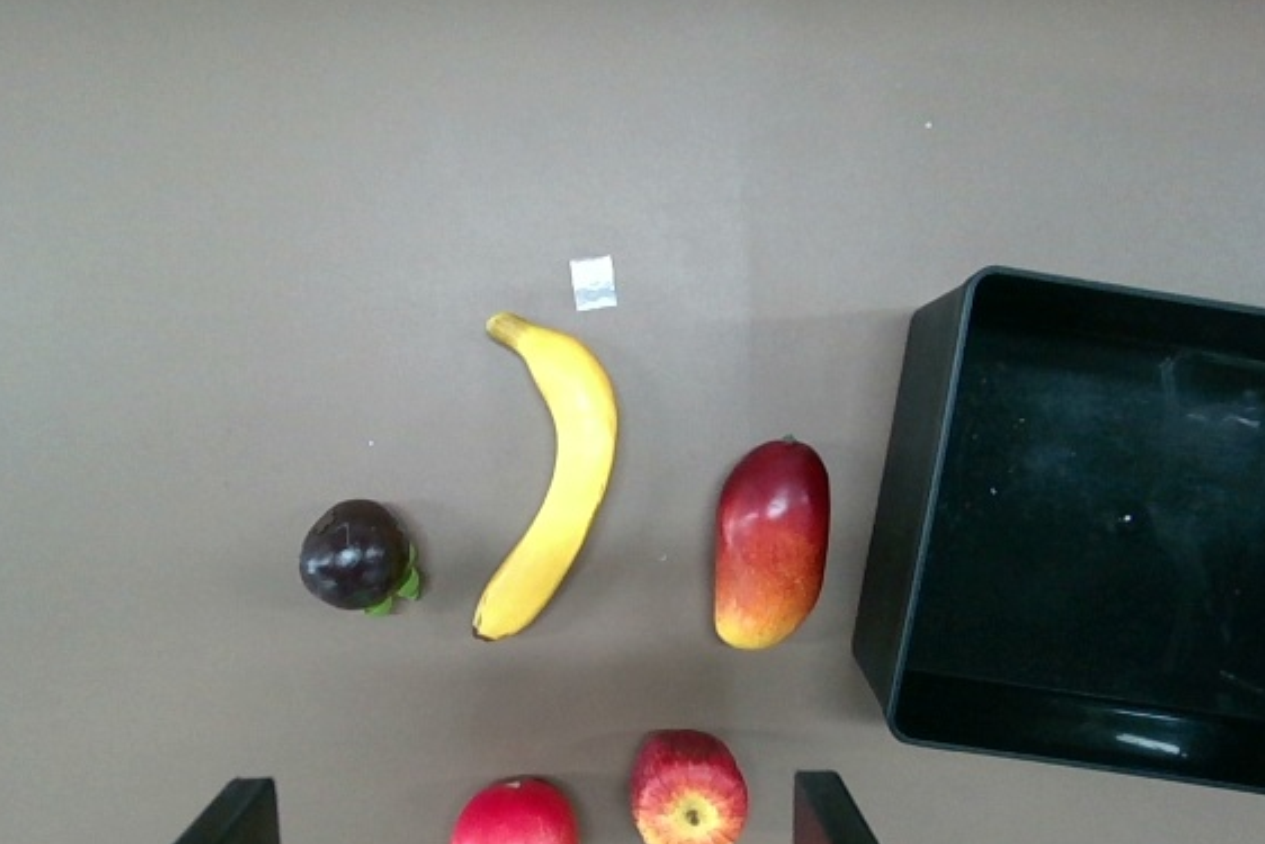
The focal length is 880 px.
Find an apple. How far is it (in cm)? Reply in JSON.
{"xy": [689, 795], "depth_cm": 47.8}
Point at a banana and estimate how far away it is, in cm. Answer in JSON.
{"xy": [557, 478], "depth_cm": 49.9}
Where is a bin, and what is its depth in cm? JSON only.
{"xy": [905, 478], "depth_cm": 47.3}
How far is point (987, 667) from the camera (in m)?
0.54
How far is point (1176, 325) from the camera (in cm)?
46.5
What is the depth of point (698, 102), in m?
0.50
